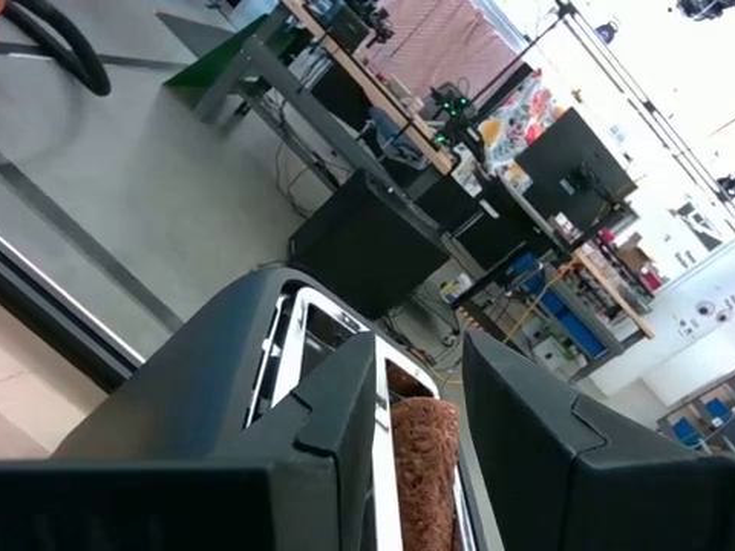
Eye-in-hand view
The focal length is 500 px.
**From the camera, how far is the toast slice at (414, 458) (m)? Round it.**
0.20

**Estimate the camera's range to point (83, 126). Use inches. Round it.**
78

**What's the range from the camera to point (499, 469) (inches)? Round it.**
3

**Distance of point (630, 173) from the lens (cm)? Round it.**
265

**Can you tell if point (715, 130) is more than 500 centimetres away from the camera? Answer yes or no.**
No.

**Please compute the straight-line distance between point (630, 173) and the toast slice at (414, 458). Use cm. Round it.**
290

